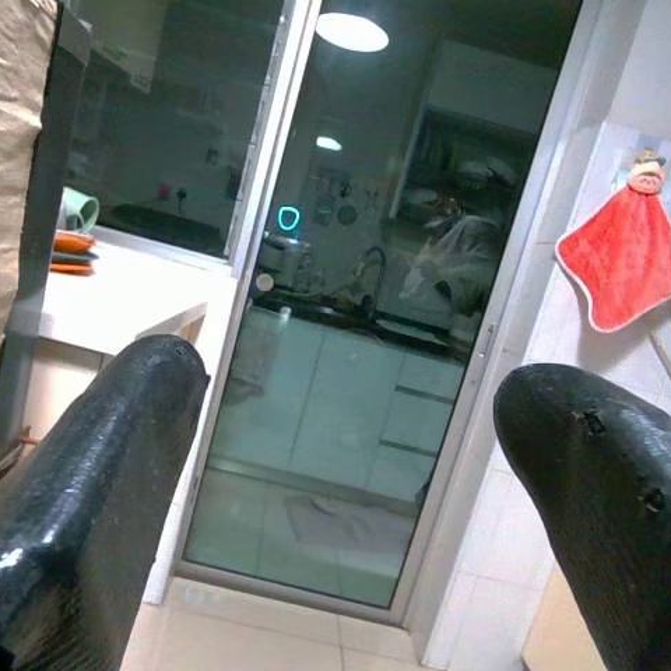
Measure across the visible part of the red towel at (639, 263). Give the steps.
True size ≈ 21.2 cm
Edges: (603, 203), (663, 303)
Size in the image = √((663 - 603)² + (303 - 203)²) = 117 px
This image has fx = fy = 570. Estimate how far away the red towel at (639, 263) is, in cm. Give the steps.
Distance from the camera = focal length × true size / size in the image = 570 × 21.2 / 117 = 103.3 cm
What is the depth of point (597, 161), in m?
1.086
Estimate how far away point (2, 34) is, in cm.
38.4
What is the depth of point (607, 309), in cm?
105.4
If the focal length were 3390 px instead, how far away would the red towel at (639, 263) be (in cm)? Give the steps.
Distance from the camera = focal length × true size / size in the image = 3390 × 21.2 / 117 = 614.3 cm
